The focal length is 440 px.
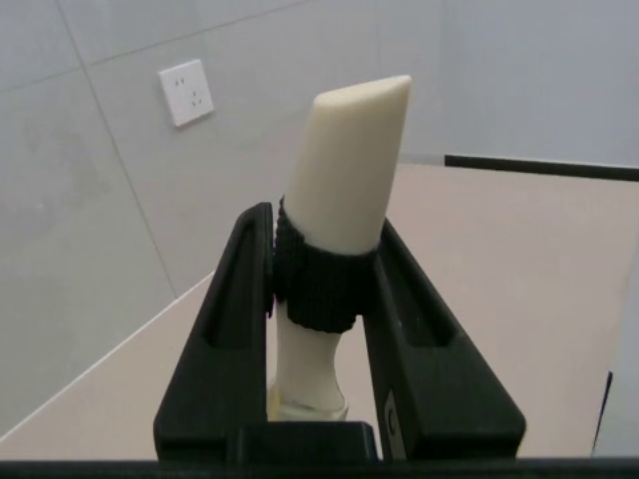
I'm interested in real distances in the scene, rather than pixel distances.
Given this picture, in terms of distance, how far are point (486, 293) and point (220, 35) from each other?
1.823 ft

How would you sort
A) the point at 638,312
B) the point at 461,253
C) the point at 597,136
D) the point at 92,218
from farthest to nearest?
the point at 597,136
the point at 638,312
the point at 461,253
the point at 92,218

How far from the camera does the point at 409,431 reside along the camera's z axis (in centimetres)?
6.7

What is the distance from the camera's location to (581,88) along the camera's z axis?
5.232ft

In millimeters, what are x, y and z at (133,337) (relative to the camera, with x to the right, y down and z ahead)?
(-292, 154, 657)

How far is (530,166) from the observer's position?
1814 mm

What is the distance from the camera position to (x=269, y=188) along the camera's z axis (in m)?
0.852

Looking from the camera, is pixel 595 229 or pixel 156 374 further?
pixel 595 229

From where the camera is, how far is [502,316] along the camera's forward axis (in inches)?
23.14

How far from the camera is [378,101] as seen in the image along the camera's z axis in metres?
0.081

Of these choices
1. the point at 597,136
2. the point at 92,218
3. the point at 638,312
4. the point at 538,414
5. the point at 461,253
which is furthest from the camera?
the point at 597,136

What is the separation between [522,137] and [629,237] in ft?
3.693

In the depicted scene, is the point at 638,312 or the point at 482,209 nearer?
the point at 482,209

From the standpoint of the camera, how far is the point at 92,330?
0.598 metres

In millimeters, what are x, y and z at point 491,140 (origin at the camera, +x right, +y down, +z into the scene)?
(654, -379, 1740)

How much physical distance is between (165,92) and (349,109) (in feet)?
2.004

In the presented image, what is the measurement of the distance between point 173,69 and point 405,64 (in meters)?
0.804

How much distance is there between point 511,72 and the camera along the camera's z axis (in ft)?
5.229

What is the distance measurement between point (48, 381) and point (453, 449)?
0.650 metres

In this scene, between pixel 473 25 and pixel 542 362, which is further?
pixel 473 25

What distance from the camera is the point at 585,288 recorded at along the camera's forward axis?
0.613 metres

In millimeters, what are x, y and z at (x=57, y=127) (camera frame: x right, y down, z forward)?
(-321, -138, 508)

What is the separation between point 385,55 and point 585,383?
2.942 ft
